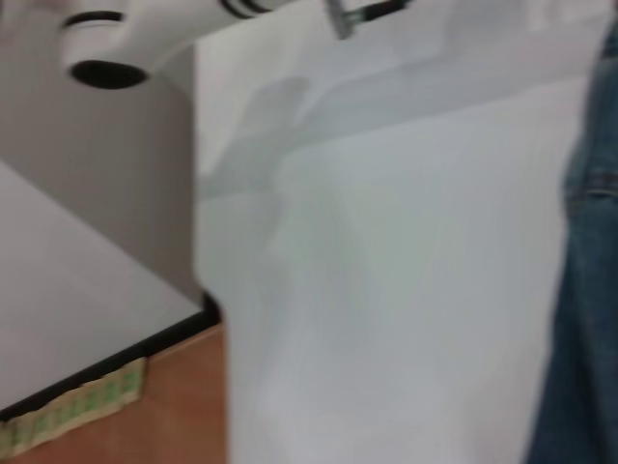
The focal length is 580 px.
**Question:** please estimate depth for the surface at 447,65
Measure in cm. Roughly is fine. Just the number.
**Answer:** 39

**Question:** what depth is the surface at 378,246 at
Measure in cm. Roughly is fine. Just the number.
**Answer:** 34

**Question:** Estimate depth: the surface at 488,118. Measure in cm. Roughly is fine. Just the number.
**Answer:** 34

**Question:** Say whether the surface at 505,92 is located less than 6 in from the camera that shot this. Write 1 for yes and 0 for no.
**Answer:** 0

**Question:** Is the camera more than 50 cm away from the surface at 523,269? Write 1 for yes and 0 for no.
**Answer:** 0

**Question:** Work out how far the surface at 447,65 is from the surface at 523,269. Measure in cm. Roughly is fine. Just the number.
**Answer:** 16

